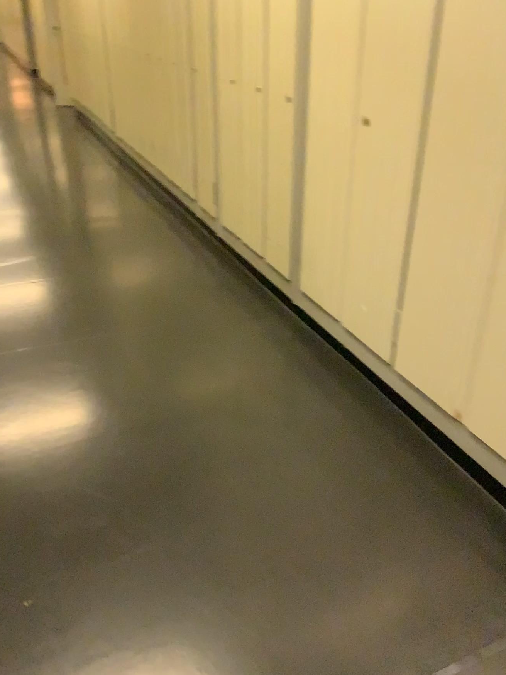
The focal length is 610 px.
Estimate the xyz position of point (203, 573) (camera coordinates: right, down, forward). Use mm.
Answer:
(-131, 626, 1630)

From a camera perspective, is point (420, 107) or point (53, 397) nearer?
point (420, 107)

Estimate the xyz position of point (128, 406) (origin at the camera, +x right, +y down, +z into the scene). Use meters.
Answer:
(-0.47, 0.26, 2.30)

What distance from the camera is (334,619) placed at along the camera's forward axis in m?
1.51

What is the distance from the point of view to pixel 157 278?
131 inches

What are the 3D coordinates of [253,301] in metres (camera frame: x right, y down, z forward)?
(0.00, -0.18, 3.09)

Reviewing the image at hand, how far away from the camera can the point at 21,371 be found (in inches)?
98.4

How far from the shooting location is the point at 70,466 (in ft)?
6.53

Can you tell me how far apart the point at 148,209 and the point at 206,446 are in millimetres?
2681

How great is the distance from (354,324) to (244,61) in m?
1.36

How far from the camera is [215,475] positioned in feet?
6.45

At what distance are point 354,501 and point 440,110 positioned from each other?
1157 millimetres

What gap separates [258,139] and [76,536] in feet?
6.21

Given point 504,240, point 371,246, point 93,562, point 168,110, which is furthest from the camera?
point 168,110

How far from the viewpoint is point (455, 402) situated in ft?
6.15

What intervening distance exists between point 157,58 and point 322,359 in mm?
2524

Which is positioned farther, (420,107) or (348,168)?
(348,168)

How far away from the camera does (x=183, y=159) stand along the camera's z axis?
154 inches

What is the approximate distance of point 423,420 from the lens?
207 centimetres

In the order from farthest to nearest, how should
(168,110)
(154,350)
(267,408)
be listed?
1. (168,110)
2. (154,350)
3. (267,408)

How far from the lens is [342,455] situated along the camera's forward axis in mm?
2059

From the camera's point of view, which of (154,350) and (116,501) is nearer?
(116,501)

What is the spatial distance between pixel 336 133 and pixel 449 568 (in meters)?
1.47
